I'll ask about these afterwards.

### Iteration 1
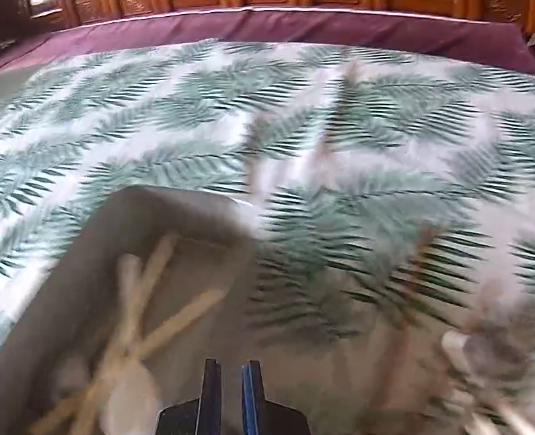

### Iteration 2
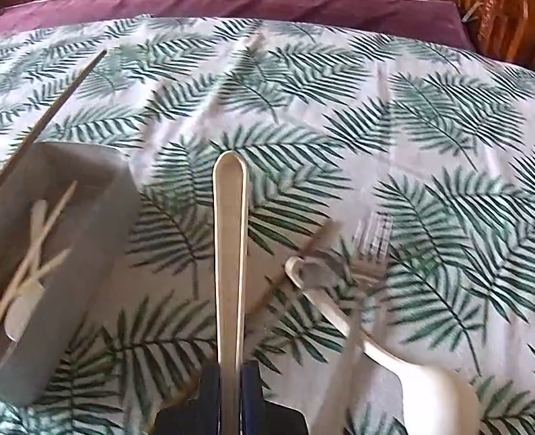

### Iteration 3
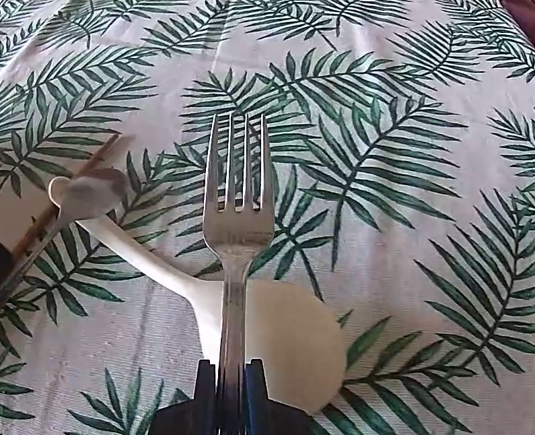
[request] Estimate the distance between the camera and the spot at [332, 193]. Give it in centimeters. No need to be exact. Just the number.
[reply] 21
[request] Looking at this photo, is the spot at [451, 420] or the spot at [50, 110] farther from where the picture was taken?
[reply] spot at [50, 110]
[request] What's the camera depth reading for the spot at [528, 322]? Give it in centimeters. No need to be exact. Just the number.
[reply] 17
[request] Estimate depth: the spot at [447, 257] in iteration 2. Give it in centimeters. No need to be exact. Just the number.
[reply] 30
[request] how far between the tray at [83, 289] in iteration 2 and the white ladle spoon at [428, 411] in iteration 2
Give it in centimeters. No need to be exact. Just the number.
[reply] 24
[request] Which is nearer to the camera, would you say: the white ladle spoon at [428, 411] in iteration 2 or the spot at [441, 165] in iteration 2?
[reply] white ladle spoon at [428, 411] in iteration 2
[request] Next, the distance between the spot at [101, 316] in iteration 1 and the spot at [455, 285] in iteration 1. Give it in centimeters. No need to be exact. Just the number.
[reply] 25
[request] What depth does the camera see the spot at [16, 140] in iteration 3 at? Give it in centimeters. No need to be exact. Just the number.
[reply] 25
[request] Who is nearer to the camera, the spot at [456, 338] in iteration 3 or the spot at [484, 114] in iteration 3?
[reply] spot at [456, 338] in iteration 3
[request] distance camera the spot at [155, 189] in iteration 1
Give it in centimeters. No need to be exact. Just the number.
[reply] 30
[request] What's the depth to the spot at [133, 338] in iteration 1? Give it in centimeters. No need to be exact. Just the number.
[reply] 26
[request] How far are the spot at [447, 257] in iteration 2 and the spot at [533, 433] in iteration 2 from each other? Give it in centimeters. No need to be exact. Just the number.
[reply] 15
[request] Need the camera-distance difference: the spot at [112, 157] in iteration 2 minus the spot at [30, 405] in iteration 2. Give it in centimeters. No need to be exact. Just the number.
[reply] 10
